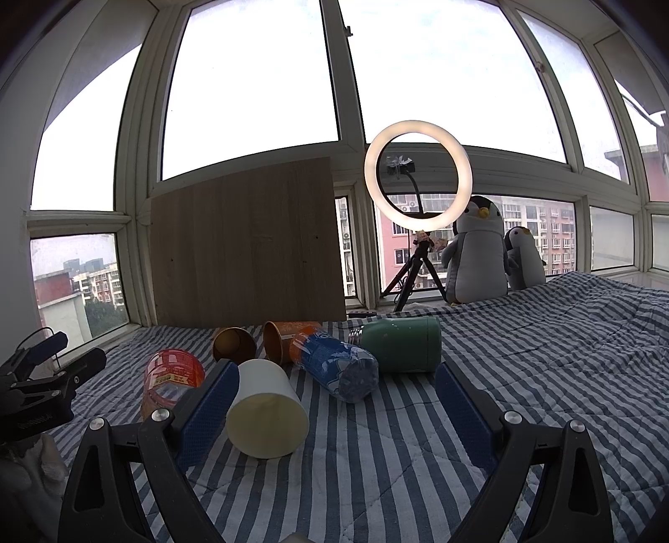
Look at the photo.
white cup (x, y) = (268, 409)
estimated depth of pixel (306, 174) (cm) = 59.3
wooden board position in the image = (247, 247)
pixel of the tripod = (418, 176)
